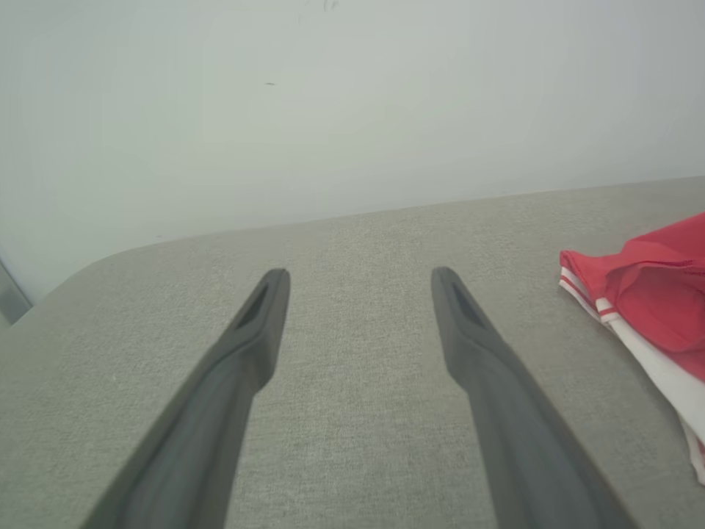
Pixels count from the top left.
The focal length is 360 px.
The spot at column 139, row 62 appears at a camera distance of 535 millimeters.
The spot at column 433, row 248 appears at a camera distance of 360 millimeters.
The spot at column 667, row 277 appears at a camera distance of 207 millimeters.
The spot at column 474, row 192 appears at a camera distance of 636 millimeters.
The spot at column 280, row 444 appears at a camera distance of 216 millimeters.
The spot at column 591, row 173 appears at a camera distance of 614 millimeters.
